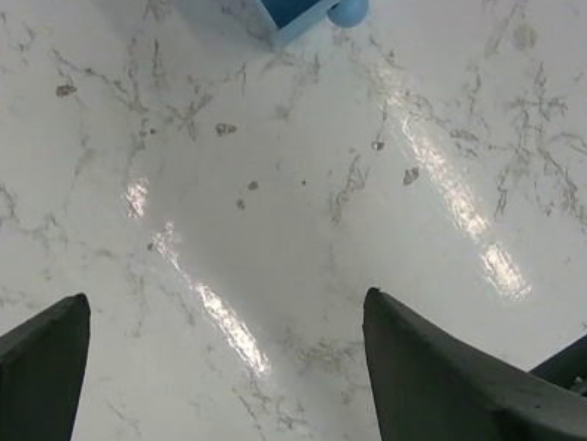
<question>Pick the farther one: point (x=115, y=30) or point (x=335, y=388).</question>
<answer>In this photo, of point (x=115, y=30) and point (x=335, y=388), the more distant one is point (x=335, y=388).</answer>
<question>How much distance separates the camera from point (x=54, y=376)?</question>
<answer>In this image, the depth of point (x=54, y=376) is roughly 11.4 centimetres.</answer>
<question>Would you say point (x=532, y=109) lies more than 20 centimetres from where the camera is? Reply YES or NO.</question>
<answer>YES</answer>
<question>Give me the difference in range between point (x=373, y=273) and point (x=483, y=417), the first being farther.</question>
<answer>Relative to point (x=483, y=417), point (x=373, y=273) is further back by 25.3 centimetres.</answer>
